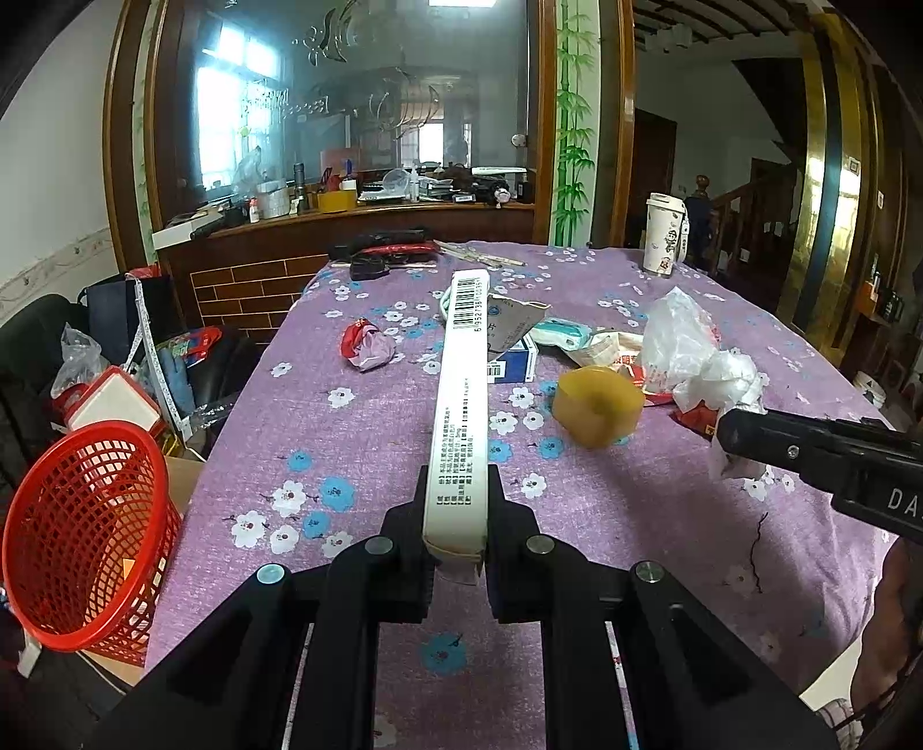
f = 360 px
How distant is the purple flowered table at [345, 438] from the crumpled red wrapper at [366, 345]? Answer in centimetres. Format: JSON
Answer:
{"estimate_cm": 11}
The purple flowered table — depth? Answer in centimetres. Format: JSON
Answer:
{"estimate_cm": 26}
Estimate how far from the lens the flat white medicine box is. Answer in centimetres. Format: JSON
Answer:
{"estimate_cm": 10}
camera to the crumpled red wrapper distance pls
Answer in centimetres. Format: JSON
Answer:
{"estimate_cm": 33}
